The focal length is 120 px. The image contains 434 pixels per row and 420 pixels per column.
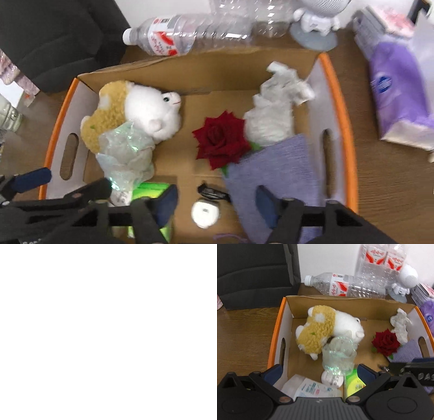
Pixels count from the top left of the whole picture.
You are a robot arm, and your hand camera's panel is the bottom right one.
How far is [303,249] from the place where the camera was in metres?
0.278

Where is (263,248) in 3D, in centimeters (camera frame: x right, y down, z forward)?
(-12.0, -16.8, 16.5)

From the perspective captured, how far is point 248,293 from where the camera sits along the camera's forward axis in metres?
0.257

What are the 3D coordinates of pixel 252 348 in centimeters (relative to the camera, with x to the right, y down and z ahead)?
(-16.9, 3.8, 23.5)

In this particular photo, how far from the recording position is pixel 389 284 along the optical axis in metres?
0.333

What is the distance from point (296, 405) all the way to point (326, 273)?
0.317m

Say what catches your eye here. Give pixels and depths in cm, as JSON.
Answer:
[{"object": "crumpled plastic bottle", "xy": [339, 354], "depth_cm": 17.8}]

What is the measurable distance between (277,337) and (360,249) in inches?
12.49

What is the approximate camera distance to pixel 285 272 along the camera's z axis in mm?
221

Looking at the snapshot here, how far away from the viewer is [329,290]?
30.2 cm

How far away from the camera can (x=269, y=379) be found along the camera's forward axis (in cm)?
10.0

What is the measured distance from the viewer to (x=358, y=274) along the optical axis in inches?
13.07

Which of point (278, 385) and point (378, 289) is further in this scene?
point (378, 289)

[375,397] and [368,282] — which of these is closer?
[375,397]

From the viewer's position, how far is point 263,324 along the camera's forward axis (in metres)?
0.272

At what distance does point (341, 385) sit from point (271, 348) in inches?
5.28

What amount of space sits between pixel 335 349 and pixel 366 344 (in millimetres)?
105

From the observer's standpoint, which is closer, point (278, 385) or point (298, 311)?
point (278, 385)
